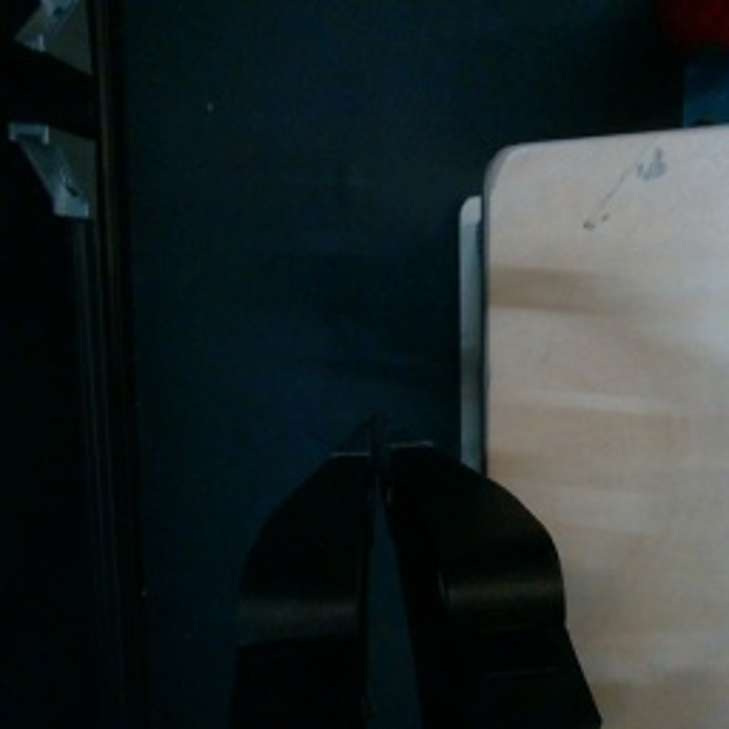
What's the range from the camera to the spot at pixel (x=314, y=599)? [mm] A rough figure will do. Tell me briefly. Roughly 70 millimeters.
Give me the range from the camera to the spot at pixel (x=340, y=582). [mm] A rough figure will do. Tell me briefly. Somewhere near 71 millimeters.
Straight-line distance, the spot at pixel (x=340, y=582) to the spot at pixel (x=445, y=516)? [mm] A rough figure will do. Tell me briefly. Approximately 23 millimeters.
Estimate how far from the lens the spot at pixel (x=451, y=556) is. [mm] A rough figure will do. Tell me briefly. It's 74 millimeters away.
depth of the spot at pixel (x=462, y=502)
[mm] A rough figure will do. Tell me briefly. It's 88 millimeters away.
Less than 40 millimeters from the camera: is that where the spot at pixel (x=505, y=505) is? No.
